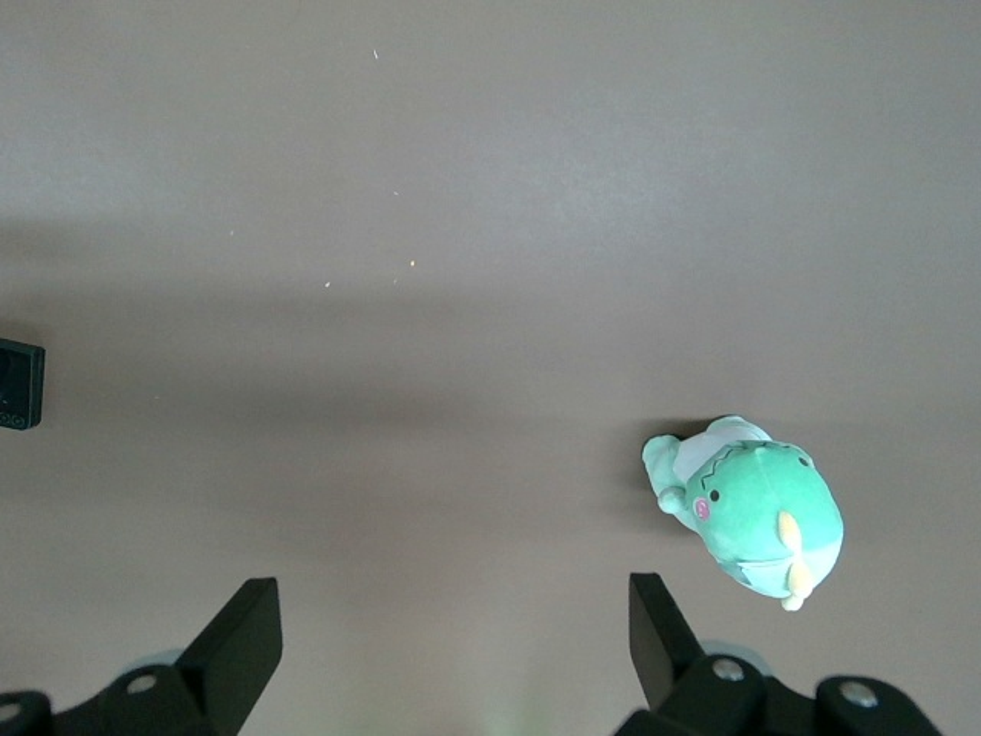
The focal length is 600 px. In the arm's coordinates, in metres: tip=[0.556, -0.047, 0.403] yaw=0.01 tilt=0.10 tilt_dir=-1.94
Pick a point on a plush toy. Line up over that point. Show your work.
Plush toy: pixel (751, 491)
Where the gripper would land: (493, 345)
Error right in the picture: about 0.184 m
Error up in the picture: about -0.077 m
Picture right, in the arm's axes = (cos(yaw), sin(yaw)) = (cos(0.01), sin(0.01)) = (1.000, 0.010)
Picture up, in the arm's axes = (-sin(yaw), cos(yaw)) = (-0.010, 1.000)
Move = error right * picture right + error up * picture up = 0.184 * (1.000, 0.010) + (-0.077) * (-0.010, 1.000) = (0.185, -0.075) m
Target = tip + move = (0.556, -0.047) + (0.185, -0.075) = (0.741, -0.122) m
Distance to move = sqrt(0.185^2 + (-0.075)^2) = 0.200 m
Already lined up (within 0.02 m)? 0.200 >= 0.02, so no
